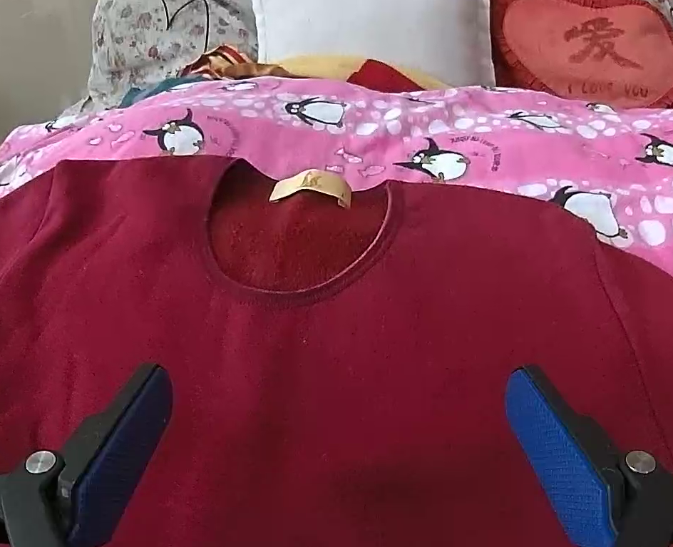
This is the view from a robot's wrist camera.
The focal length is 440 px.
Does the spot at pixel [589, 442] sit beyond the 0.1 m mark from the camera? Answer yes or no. No.
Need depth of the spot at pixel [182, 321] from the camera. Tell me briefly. Somewhere near 0.187 m.
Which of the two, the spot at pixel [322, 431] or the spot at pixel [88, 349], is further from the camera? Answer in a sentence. The farther one is the spot at pixel [88, 349].
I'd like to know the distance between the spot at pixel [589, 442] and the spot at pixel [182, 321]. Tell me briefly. Straight line: 0.165 m.
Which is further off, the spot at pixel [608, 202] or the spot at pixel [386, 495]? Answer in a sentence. The spot at pixel [608, 202] lies farther out.
